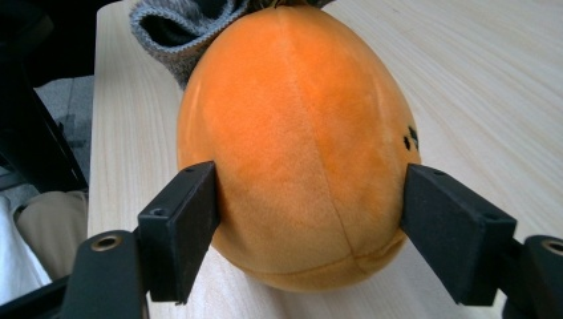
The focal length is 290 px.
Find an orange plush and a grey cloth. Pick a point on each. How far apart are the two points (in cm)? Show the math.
Orange plush: at (296, 116), depth ≈ 8.5 cm
Grey cloth: at (177, 25), depth ≈ 13.2 cm
Offset across the image ≈ 7.1 cm
Depth offset = 13.2 - 8.5 = 4.7 cm
Distance = √(offset across the image² + depth offset²) = √(7.1² + 4.7²) = 8.5 cm
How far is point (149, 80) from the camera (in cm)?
29.2
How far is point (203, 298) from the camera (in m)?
0.159
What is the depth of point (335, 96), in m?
0.087
